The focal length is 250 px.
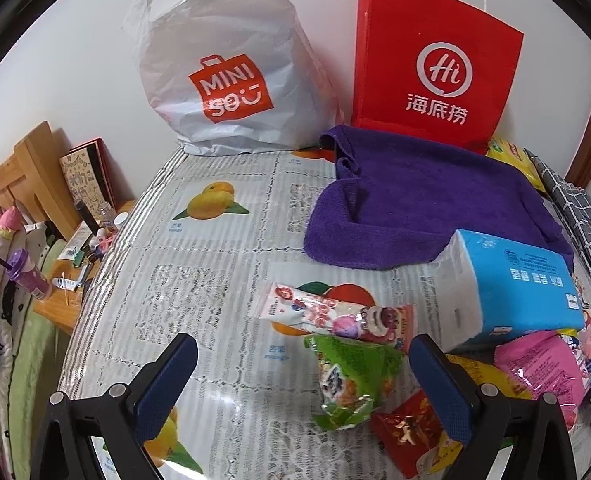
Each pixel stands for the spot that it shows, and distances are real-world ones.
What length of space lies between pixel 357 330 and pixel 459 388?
0.320 feet

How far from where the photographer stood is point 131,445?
38 millimetres

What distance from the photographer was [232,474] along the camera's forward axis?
4.12 inches

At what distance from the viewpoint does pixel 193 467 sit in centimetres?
10.5

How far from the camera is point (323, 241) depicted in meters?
0.212

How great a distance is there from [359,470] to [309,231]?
19.1cm

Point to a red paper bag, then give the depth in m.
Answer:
[436,64], 0.239 m

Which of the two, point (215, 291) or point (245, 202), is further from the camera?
point (245, 202)

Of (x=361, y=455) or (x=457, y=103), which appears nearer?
(x=361, y=455)

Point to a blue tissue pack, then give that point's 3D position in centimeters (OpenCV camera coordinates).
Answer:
(515, 287), at (15.7, 2.9, 12.9)

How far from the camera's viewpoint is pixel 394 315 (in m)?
0.166

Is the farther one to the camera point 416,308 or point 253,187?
point 253,187

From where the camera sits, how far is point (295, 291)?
177 mm

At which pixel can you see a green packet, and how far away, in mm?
(350, 381), 108 mm

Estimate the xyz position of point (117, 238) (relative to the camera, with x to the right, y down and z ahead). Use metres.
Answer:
(-0.210, -0.007, 0.248)

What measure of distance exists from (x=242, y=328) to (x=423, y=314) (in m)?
0.146

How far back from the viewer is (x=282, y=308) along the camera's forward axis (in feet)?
0.525

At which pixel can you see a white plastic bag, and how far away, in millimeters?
(226, 68), 243 millimeters

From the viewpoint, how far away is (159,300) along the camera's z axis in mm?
194

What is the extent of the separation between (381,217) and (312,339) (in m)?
0.153

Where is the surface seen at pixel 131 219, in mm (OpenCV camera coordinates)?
(-203, -29, 266)

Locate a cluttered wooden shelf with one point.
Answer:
[60, 266]

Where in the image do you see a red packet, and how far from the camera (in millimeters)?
[411, 435], 106 millimeters
